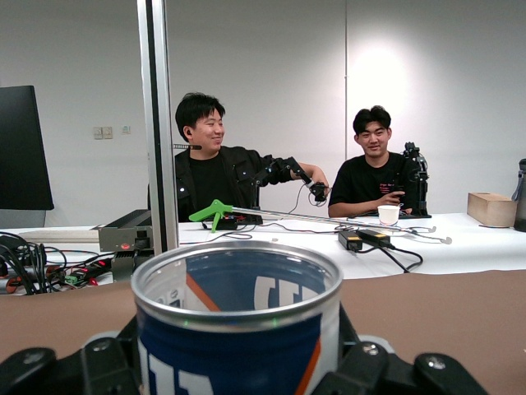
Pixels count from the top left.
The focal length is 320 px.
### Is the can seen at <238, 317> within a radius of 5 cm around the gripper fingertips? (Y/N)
N

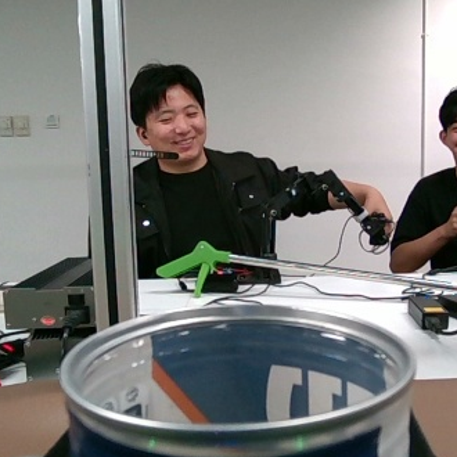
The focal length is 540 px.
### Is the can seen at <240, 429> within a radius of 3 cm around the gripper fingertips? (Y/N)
N

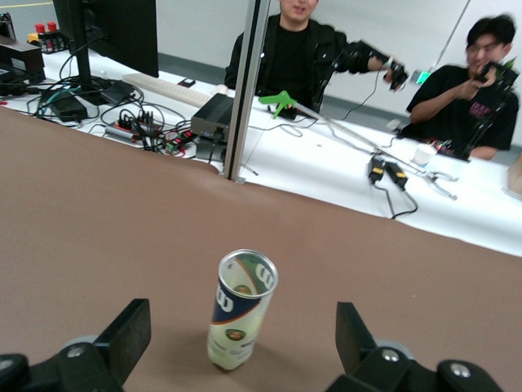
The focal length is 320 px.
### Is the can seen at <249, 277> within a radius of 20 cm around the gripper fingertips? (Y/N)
N

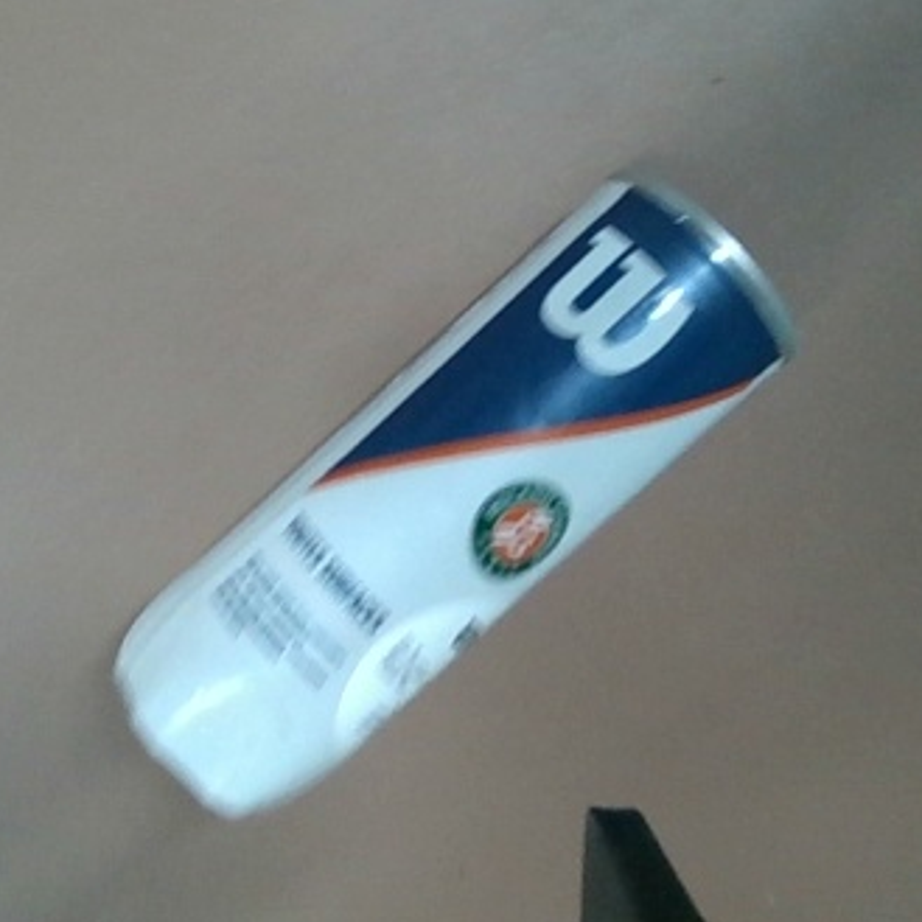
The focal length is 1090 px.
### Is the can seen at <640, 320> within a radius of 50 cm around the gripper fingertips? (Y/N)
Y

